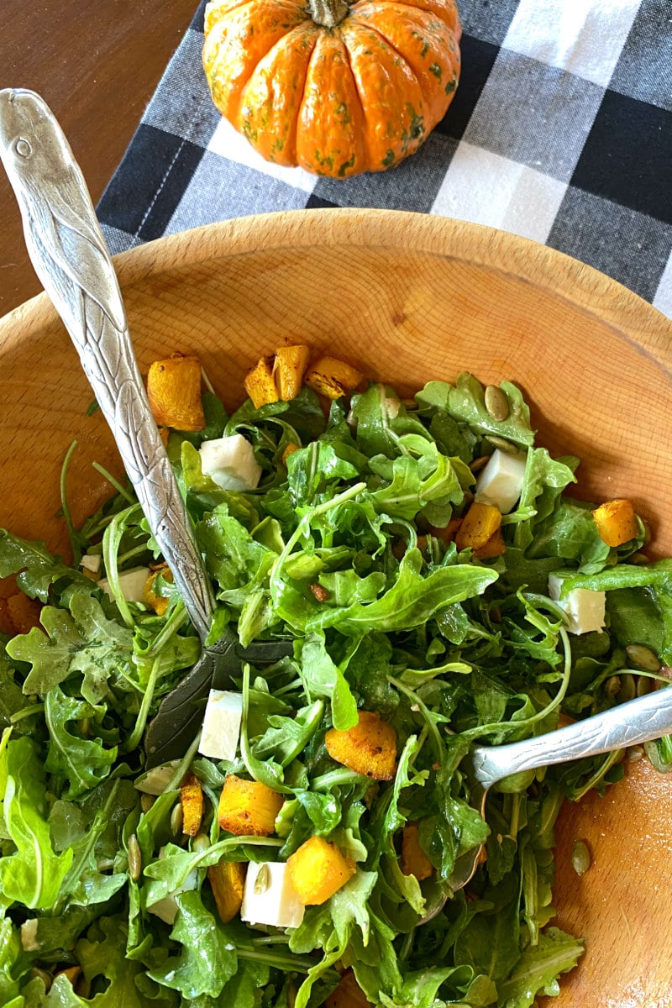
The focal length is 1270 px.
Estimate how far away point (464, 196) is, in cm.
49.5
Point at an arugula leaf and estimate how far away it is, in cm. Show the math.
Pixel: (417, 595)
Edges: (338, 627), (494, 570)
Span in pixels = sqrt((494 - 338)^2 + (627 - 570)^2) = 166 px
True span: about 4.9 cm
Depth = focal length * true span / span in pixels = 1270 * 4.9 / 166 = 37.5 cm
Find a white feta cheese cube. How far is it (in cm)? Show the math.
Pixel: (271, 896)
Edges: (251, 863), (286, 926)
Span in pixels = sqrt((286 - 251)^2 + (926 - 863)^2) = 72 px
True span: about 2.1 cm
Depth = focal length * true span / span in pixels = 1270 * 2.1 / 72 = 37.0 cm
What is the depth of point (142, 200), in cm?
49.7
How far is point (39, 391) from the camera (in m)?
0.400
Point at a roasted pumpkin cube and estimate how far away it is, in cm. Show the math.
Pixel: (176, 393)
Edges: (170, 357), (183, 429)
Span in pixels = sqrt((183 - 170)^2 + (429 - 357)^2) = 73 px
True span: about 2.4 cm
Depth = focal length * true span / span in pixels = 1270 * 2.4 / 73 = 41.8 cm
